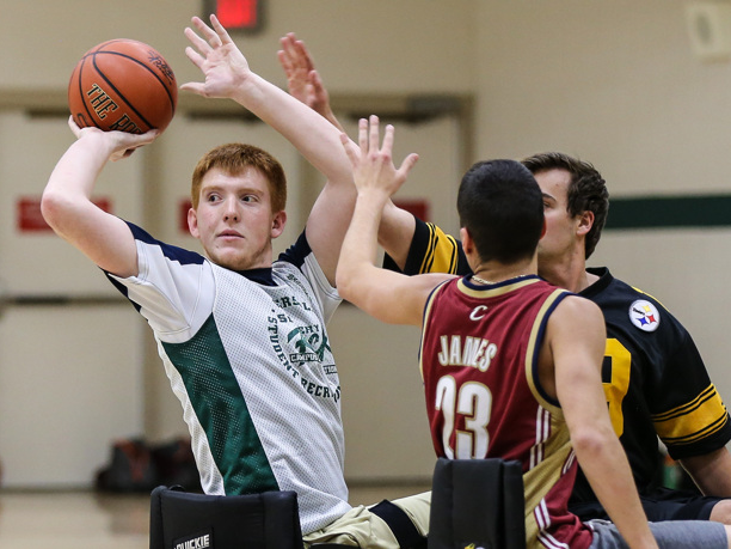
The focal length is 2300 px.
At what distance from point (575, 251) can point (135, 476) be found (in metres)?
12.7

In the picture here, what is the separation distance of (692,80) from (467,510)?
12.9 meters

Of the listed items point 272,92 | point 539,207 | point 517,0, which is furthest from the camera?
point 517,0

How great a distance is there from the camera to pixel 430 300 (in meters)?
5.17

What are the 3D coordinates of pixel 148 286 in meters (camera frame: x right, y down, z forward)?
(-0.54, 0.03, 5.78)

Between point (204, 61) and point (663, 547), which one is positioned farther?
point (204, 61)

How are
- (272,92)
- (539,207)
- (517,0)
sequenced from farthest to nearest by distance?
(517,0)
(272,92)
(539,207)

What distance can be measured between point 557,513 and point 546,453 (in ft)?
0.47

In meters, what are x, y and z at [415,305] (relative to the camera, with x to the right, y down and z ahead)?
(0.11, 0.07, 5.28)

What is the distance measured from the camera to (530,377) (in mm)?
4782

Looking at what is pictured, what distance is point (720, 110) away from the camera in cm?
1710

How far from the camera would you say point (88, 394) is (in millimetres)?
19868

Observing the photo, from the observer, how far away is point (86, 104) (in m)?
6.51

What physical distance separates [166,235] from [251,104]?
13474mm

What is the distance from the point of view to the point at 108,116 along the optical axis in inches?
257

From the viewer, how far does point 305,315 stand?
20.9ft

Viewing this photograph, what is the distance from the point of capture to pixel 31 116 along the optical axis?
782 inches

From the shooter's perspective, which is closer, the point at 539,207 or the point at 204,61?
the point at 539,207

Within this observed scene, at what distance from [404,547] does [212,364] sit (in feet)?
2.33

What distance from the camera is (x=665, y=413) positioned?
21.5 feet

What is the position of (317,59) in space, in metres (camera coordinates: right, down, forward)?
(-0.42, -1.87, 19.99)

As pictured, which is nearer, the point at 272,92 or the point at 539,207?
the point at 539,207

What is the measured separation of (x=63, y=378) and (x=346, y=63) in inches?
145
